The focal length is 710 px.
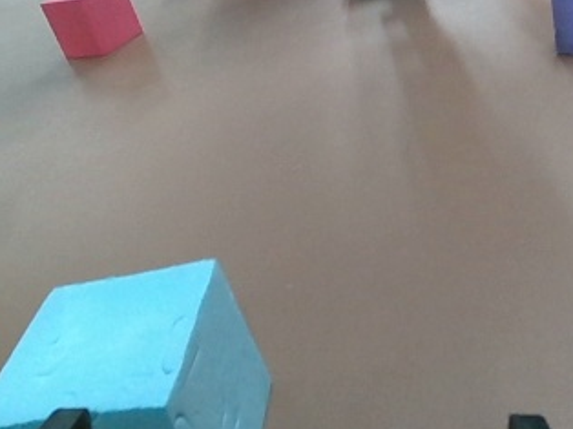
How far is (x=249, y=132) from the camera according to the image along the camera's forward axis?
45.8cm

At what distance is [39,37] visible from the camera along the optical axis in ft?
2.837

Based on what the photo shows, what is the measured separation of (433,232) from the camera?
310 millimetres

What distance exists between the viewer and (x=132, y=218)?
0.407m

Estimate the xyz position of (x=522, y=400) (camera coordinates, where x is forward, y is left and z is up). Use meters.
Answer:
(0.223, -0.076, -0.059)

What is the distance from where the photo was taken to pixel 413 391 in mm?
241

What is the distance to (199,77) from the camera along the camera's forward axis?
57.3cm

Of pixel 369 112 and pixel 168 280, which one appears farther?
pixel 369 112

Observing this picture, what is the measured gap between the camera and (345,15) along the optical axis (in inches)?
23.76

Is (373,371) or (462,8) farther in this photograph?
(462,8)

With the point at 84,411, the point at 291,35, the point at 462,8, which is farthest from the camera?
the point at 291,35

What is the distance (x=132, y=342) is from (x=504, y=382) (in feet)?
0.391

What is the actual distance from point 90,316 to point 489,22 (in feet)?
1.238

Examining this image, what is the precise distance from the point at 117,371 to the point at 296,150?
0.235m

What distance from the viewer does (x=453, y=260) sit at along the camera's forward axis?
11.42 inches

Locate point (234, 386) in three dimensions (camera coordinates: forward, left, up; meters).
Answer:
(0.229, 0.016, -0.054)

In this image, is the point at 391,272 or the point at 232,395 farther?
the point at 391,272

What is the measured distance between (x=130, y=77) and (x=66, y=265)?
0.286 m

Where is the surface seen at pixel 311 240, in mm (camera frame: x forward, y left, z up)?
(335, -12, -12)

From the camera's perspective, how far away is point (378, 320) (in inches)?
10.83

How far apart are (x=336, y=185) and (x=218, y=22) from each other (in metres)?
0.378

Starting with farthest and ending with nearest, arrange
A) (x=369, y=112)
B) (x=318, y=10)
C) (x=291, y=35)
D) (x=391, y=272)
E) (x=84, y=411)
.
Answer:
(x=318, y=10), (x=291, y=35), (x=369, y=112), (x=391, y=272), (x=84, y=411)

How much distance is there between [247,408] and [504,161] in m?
0.182
